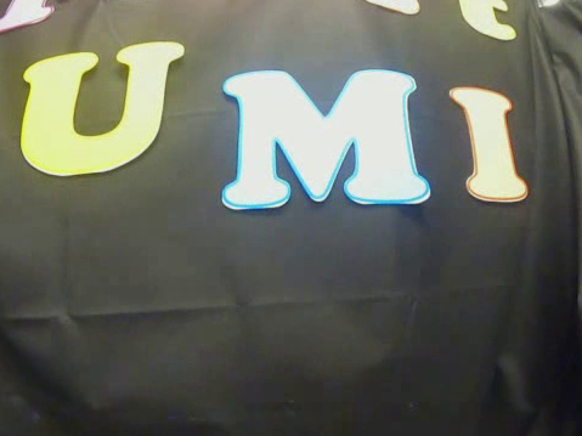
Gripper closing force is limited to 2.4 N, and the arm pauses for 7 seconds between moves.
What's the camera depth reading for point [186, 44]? about 723 mm
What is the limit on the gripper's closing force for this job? The gripper's closing force is limited to 2.4 N.
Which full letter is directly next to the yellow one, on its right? The blue-edged M
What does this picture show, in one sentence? It shows colourful cut-out letters, including a U, an M and an I, on a black cloth backdrop.
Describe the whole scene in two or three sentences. Large cut-out letters in pale, bright colours are attached to a dark, creased cloth. A yellow U, a white M with a blue edge and a pale orange I form a row, and parts of other letters show along the top. The lower part of the cloth is bare.
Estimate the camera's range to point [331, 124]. about 706 mm
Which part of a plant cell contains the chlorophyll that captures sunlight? Chlorophyll is found in the chloroplasts.
